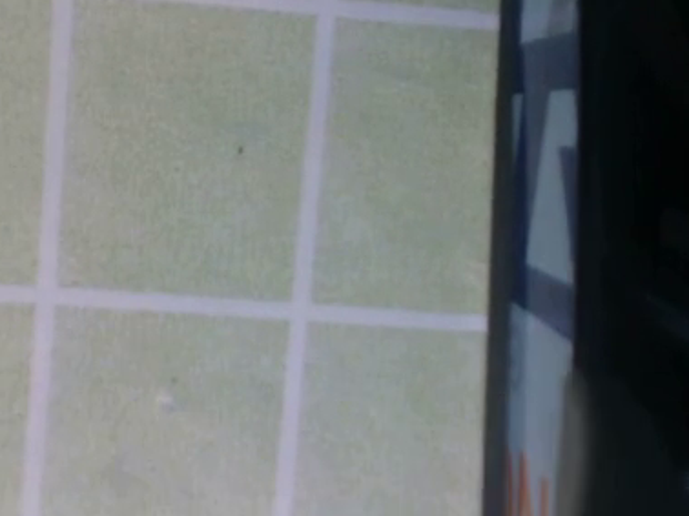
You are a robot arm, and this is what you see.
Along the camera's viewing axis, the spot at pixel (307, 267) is 17.7cm out.
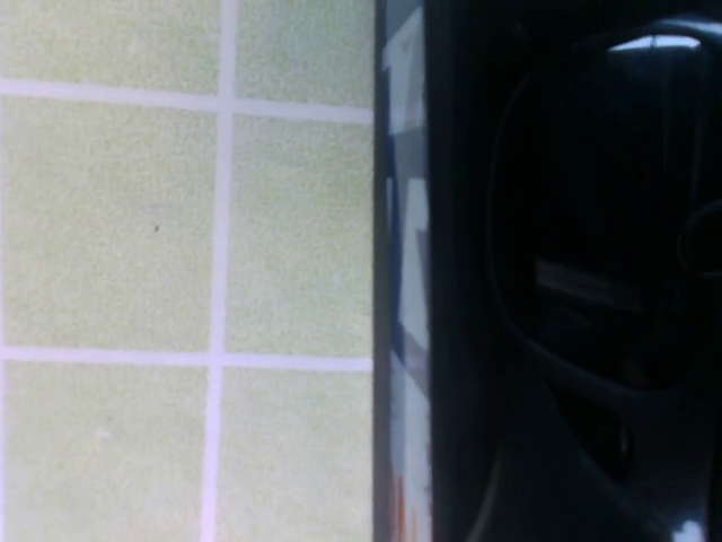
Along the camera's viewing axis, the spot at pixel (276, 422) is 13.6cm out.
